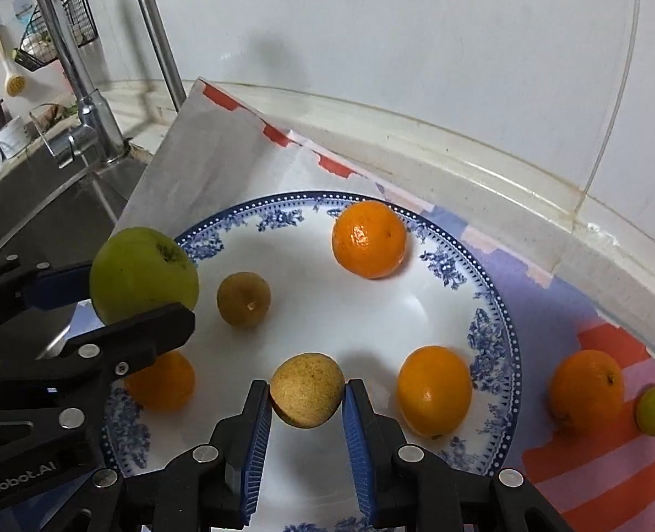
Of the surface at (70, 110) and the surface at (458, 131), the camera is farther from the surface at (70, 110).
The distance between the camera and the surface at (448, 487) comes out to 0.06 metres.
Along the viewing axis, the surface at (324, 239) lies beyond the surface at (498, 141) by 0.04 metres.
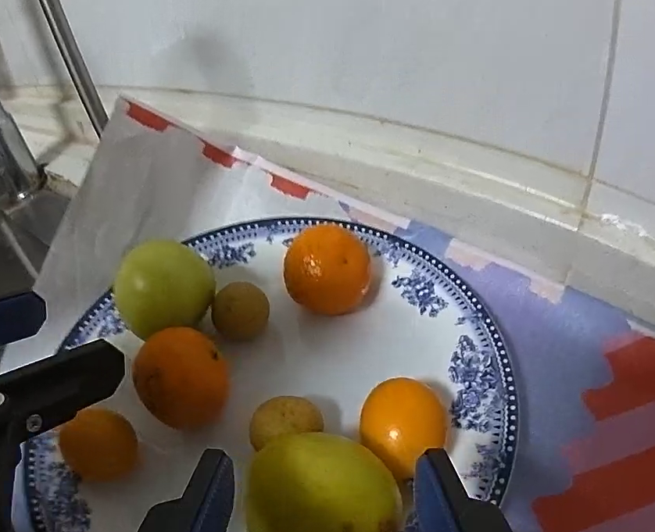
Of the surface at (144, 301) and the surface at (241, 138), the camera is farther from the surface at (241, 138).
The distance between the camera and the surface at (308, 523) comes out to 0.12 metres.
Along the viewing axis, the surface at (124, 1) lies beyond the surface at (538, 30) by 0.14 metres.
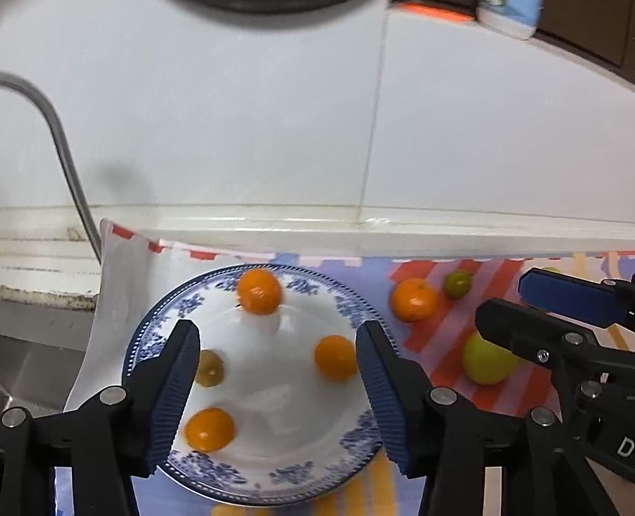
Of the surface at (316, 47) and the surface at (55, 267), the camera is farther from the surface at (55, 267).
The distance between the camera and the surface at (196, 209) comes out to 0.33 metres.
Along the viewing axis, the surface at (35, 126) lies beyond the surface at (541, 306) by 0.10 metres.
